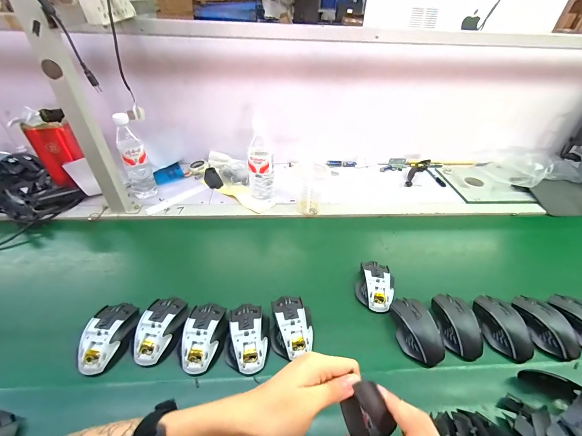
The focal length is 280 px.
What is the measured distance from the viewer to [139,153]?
2.347ft

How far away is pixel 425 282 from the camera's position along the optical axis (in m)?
0.589

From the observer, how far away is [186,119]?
852mm

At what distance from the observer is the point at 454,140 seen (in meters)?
0.941

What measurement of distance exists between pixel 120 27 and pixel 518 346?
1068mm

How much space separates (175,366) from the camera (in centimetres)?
44.8

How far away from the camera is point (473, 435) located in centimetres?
35.3

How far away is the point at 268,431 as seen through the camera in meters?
0.234

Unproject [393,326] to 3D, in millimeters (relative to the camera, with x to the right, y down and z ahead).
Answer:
(189, 200, 511)

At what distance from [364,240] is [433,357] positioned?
1.069 ft

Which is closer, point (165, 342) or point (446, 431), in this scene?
point (446, 431)

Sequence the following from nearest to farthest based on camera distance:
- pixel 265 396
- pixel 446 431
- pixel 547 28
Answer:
pixel 265 396 → pixel 446 431 → pixel 547 28

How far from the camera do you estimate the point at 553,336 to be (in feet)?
1.567

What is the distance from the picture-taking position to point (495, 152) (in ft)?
3.239

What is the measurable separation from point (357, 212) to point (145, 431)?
665 mm

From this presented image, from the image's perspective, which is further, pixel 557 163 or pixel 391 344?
pixel 557 163

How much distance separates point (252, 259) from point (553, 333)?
65.8 cm

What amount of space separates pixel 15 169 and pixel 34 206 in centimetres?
25.0

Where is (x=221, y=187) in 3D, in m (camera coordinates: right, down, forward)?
(-0.209, -0.092, 0.838)

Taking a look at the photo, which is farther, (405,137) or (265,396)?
(405,137)

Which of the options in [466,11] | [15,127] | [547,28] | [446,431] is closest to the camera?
[446,431]

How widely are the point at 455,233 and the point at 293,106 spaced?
1.896 ft

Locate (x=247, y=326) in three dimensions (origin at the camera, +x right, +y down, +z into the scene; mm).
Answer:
(-73, 183, 467)
